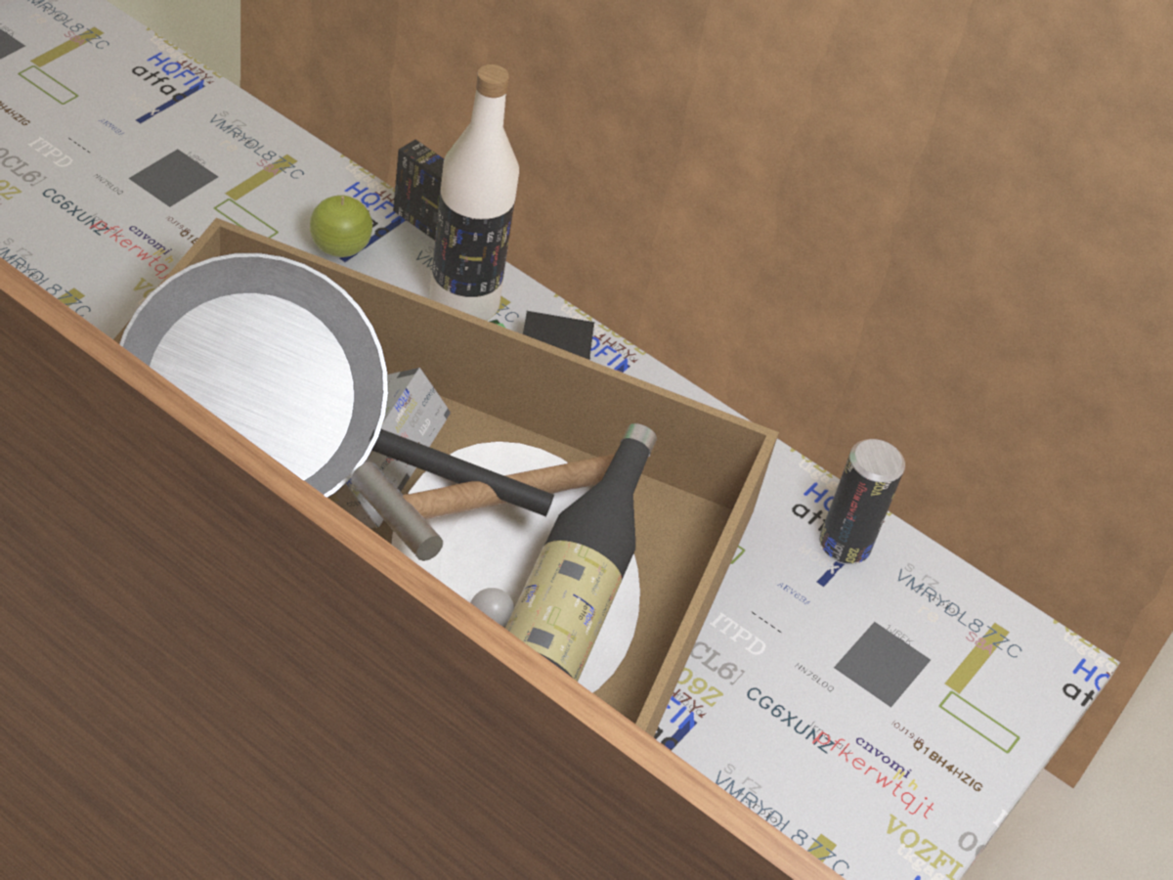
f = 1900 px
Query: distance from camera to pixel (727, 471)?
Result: around 6.1 feet
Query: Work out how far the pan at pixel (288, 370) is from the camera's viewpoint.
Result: around 5.7 feet
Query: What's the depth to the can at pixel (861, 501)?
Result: around 5.9 feet
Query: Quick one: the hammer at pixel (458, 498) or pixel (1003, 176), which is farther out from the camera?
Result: pixel (1003, 176)
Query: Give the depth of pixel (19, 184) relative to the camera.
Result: around 6.8 feet
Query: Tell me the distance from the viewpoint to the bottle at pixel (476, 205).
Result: around 6.2 feet
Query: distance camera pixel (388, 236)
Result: around 6.8 feet
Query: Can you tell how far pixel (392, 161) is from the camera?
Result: around 8.7 feet
